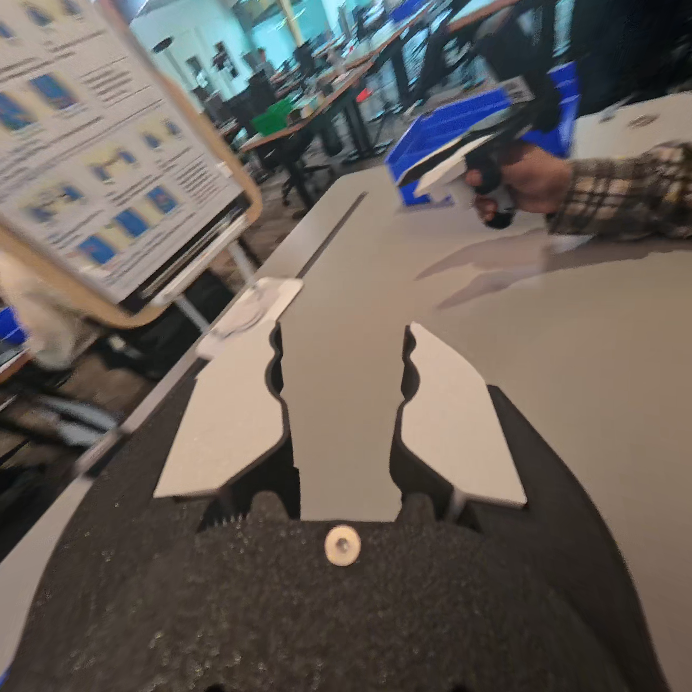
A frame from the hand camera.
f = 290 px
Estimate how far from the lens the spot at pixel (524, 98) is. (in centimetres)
31.6 centimetres
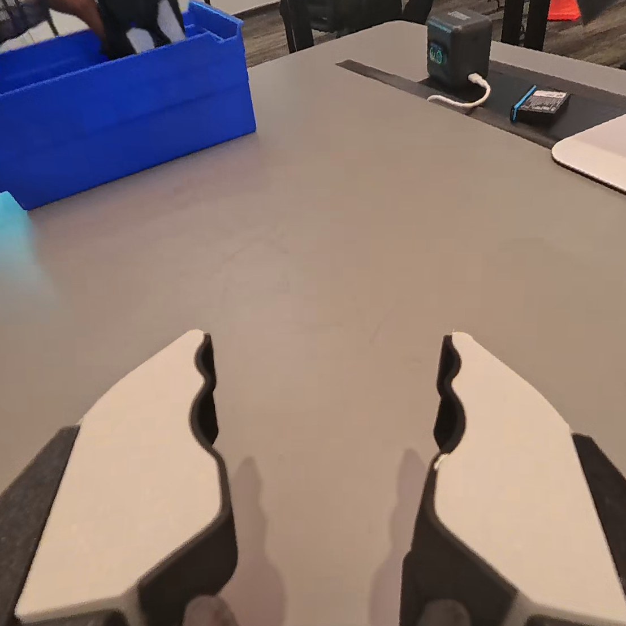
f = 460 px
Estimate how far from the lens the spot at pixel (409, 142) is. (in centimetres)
46.7 centimetres
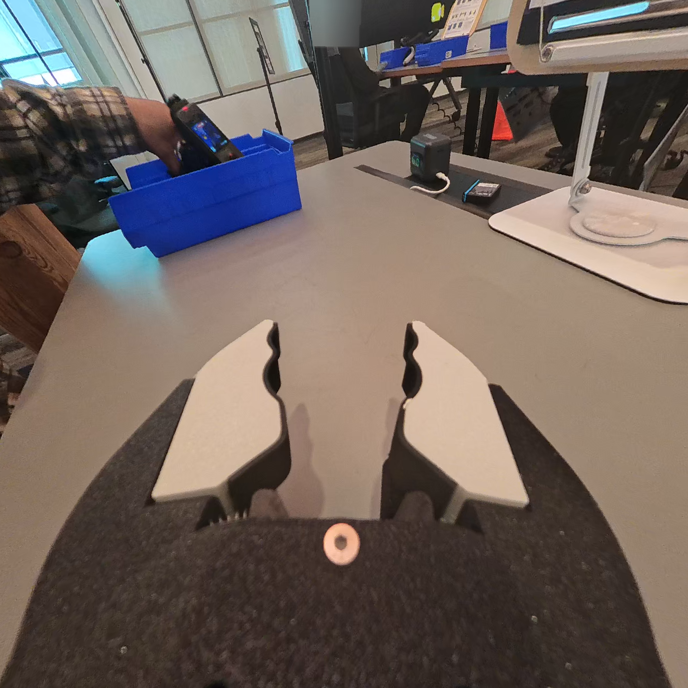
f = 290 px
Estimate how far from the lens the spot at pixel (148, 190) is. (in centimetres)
41.1 centimetres
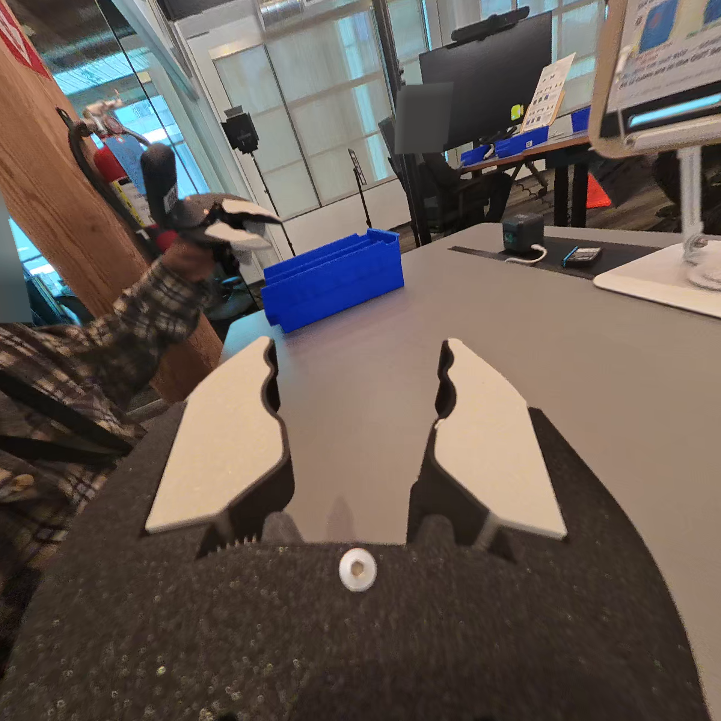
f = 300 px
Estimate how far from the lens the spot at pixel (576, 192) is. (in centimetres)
210.0 centimetres
